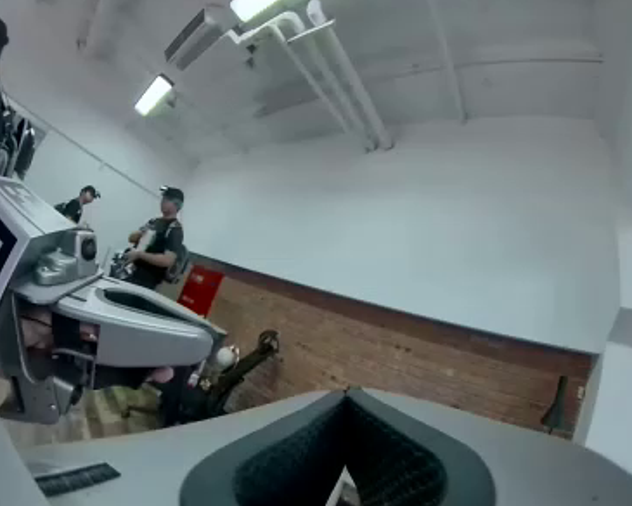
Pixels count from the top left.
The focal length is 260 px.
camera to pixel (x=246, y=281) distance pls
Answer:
That's 2.72 metres.
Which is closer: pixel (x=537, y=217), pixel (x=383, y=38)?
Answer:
Pixel (x=537, y=217), I think.
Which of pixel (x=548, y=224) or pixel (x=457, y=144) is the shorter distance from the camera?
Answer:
Pixel (x=548, y=224), I think.
